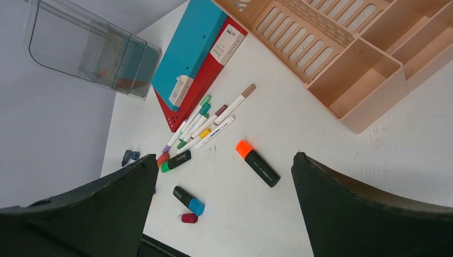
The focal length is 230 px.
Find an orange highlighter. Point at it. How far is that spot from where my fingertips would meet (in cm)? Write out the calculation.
Where the fingertips would meet: at (224, 158), depth: about 14.9 cm
Orange highlighter: at (258, 163), depth: about 41.1 cm
Forward = object depth - fingertip depth = 41.1 - 14.9 = 26.2 cm
Right of the fingertips: about 5.7 cm
Down from the fingertips: about 4.0 cm
Straight-line distance = sqrt(forward^2 + right^2 + down^2) = sqrt(26.2^2 + 5.7^2 + 4.0^2) = 27.1 cm
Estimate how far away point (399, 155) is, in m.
0.29
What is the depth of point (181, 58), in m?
0.62
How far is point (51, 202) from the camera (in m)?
0.07
